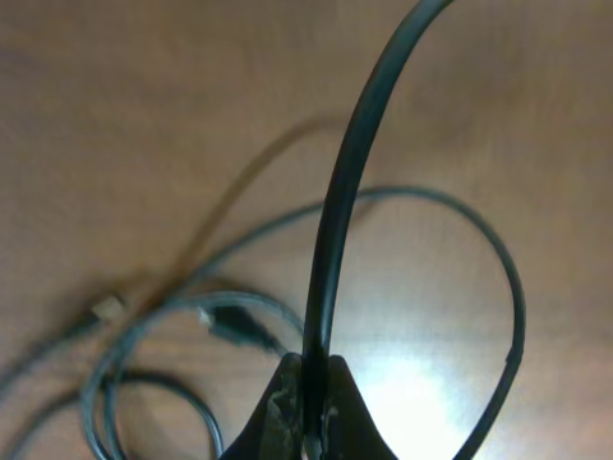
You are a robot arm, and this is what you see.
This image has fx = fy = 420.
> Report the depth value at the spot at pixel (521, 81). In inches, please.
Approximately 11.9 in
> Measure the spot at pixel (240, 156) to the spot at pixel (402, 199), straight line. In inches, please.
Approximately 4.4 in
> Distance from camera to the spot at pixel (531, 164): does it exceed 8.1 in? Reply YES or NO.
YES
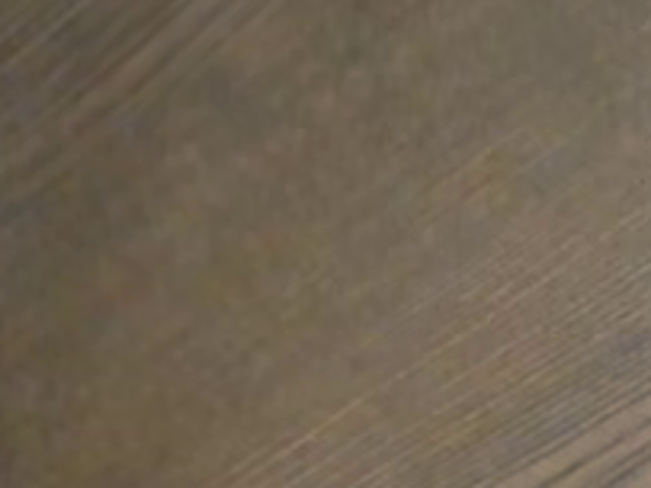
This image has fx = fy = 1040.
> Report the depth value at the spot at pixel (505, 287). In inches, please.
Approximately 11.0 in
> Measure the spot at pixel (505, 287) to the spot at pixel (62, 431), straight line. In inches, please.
Approximately 5.5 in
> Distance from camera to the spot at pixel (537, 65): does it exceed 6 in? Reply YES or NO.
YES
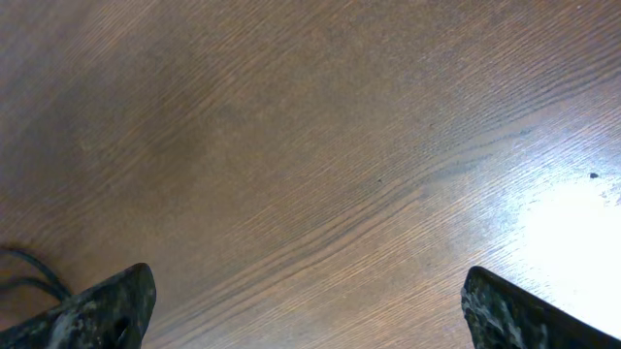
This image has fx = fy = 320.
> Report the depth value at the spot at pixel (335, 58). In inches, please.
Approximately 10.5 in
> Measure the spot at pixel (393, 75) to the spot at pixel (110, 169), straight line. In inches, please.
Approximately 11.1 in
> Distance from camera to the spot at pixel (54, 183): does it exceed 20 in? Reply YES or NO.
NO
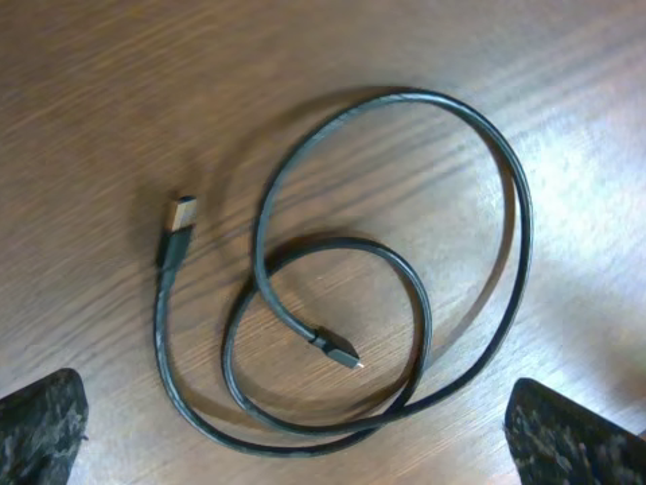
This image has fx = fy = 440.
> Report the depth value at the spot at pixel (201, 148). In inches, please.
Approximately 7.2 in
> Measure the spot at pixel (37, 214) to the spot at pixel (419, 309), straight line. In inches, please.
Approximately 7.5 in
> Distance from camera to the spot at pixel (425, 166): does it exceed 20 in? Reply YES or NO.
NO
